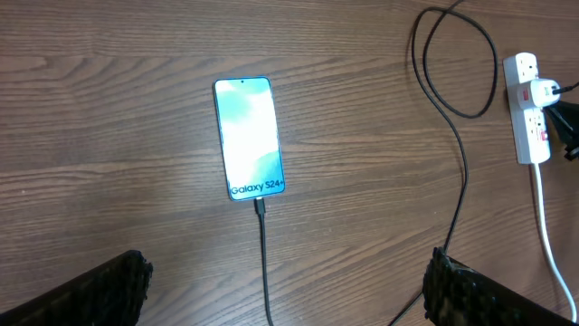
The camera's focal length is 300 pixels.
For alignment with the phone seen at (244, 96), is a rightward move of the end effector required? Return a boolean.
False
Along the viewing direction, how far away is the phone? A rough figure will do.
385 mm
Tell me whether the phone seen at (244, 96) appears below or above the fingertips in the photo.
Above
